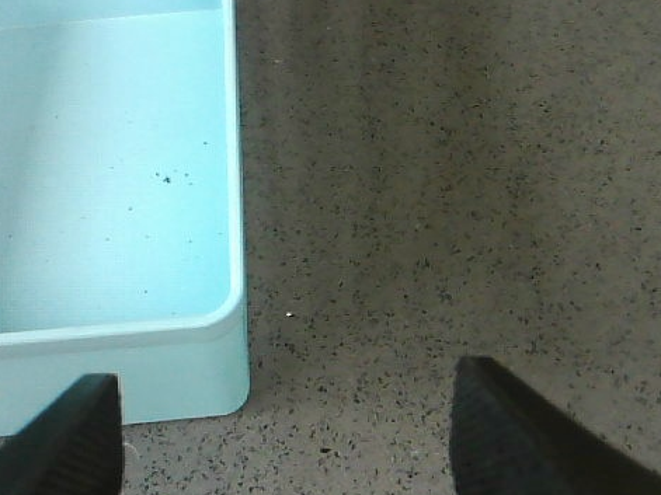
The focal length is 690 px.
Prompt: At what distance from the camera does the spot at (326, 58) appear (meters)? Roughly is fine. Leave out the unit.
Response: 0.46

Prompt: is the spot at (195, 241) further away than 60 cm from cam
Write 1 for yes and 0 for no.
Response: 0

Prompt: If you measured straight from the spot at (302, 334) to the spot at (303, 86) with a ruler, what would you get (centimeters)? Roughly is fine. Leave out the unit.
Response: 18

